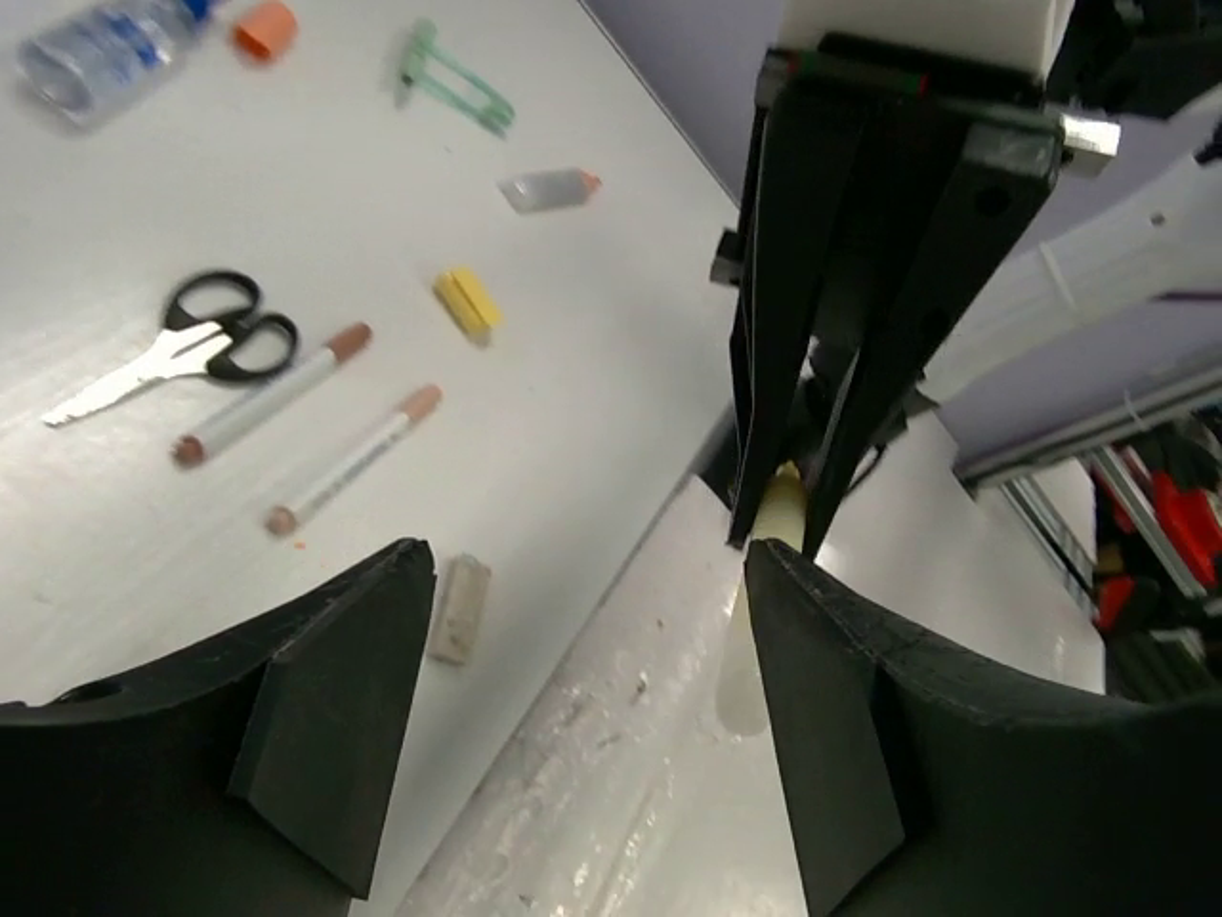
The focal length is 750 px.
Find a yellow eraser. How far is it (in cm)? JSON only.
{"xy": [455, 287], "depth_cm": 45.5}
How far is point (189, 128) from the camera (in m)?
0.392
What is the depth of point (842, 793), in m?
0.087
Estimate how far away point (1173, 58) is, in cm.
21.3
